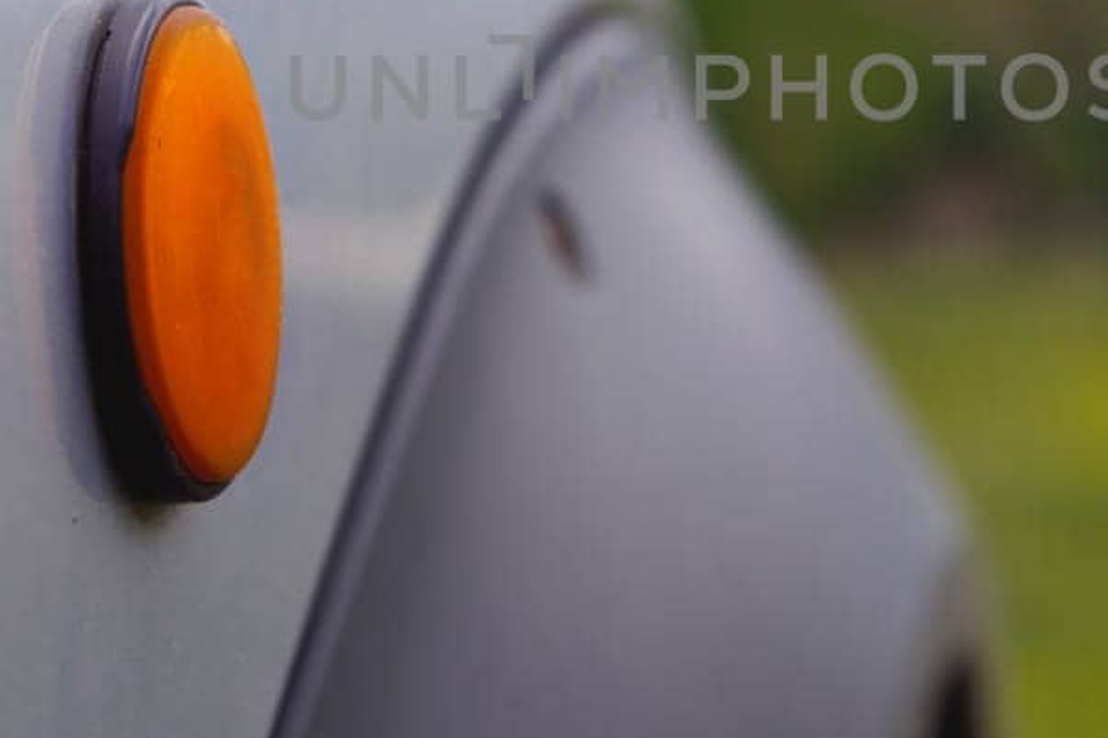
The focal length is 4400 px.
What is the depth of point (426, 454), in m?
0.685
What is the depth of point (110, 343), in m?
0.566
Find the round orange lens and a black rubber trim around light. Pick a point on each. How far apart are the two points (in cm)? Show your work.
Round orange lens: at (200, 248), depth ≈ 57.9 cm
Black rubber trim around light: at (106, 258), depth ≈ 56.5 cm
Offset across the image ≈ 1.1 cm
Depth offset = 57.9 - 56.5 = 1.4 cm
Straight-line distance = √(offset across the image² + depth offset²) = √(1.1² + 1.4²) = 1.8 cm
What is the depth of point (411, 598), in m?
0.666
